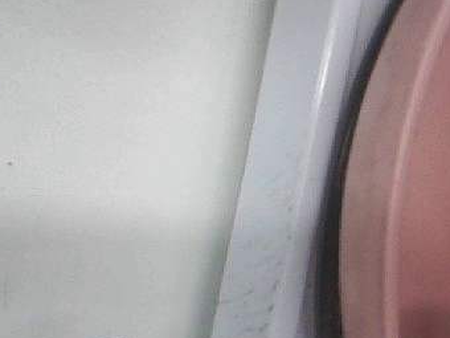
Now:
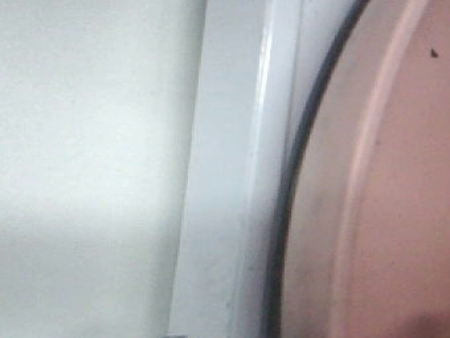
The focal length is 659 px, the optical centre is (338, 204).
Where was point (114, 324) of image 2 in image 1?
[183, 227]
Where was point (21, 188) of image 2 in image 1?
[119, 98]
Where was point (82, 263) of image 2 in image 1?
[162, 170]
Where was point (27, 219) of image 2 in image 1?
[121, 125]
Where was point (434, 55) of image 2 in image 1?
out of view
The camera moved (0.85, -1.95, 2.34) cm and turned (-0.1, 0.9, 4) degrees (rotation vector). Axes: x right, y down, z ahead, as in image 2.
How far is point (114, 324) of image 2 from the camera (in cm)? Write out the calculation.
In image 1: (183, 227)
Lens distortion: small
Without the rotation = (183, 227) rotated by (0.1, -0.9, -4) degrees = (174, 237)
Disparity in y = 237 − 324 = -87 px
Pixels from centre = 237 − 204 = 33 px
Depth = (focal length × move down − pixels from centre × move ahead) / disparity = (659 × (-1.95) − 33 × 2.34) / (-87) = (-1285.05 − 77.22) / (-87) = -1362.27 / (-87) = 15.7 cm
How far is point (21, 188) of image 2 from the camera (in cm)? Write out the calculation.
In image 1: (119, 98)
Lens distortion: small
Without the rotation = (119, 98) rotated by (0.1, -0.9, -4) degrees = (100, 112)
Disparity in x = 100 − 21 = 79 px
Pixels from centre = 100 − 338 = -238 px
Depth = (focal length × move right − pixels from centre × move ahead) / disparity = (659 × 0.85 − (-238) × 2.34) / 79 = (560.15 − (-556.92)) / 79 = 1117.07 / 79 = 14.1 cm
